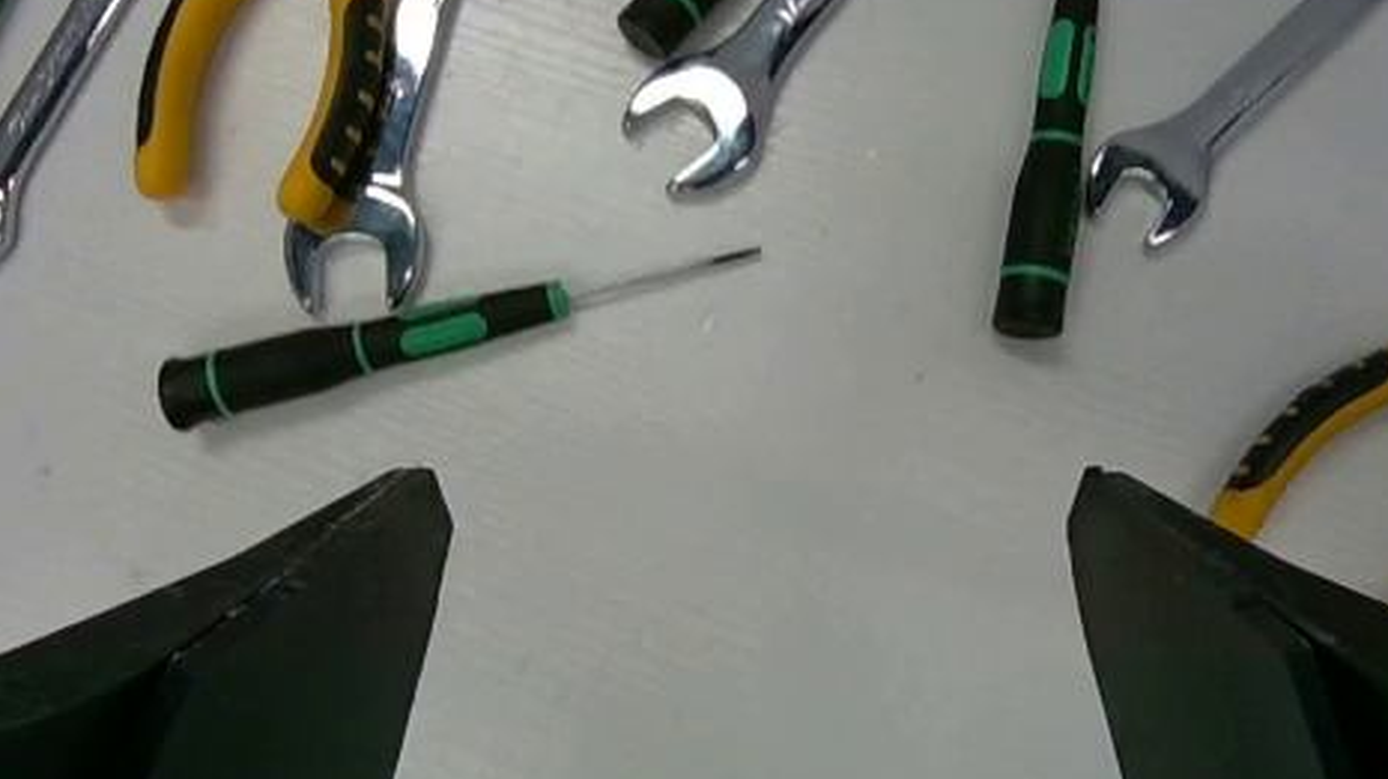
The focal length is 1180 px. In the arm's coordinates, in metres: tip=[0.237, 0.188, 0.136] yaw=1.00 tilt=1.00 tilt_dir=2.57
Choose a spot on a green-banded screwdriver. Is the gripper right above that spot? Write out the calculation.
Green-banded screwdriver: pixel (434, 338)
Going straight down, the gripper lands at: (765, 500)
Error right in the picture ≈ -0.078 m
Error up in the picture ≈ 0.039 m
Picture right, in the arm's axes = (cos(yaw), sin(yaw)) = (cos(1.00), sin(1.00)) = (0.540, 0.841)
Picture up, in the arm's axes = (-sin(yaw), cos(yaw)) = (-0.841, 0.540)
Move = error right × picture right + error up × picture up = -0.078 × (0.540, 0.841) + 0.039 × (-0.841, 0.540) = (-0.075, -0.045) m
Goal = tip + move = (0.237, 0.188) + (-0.075, -0.045) = (0.162, 0.143) m
Length of the move = √((-0.075)² + (-0.045)²) = 0.087 m
Lined up (within 0.02 m)? 0.087 ≥ 0.02, so no
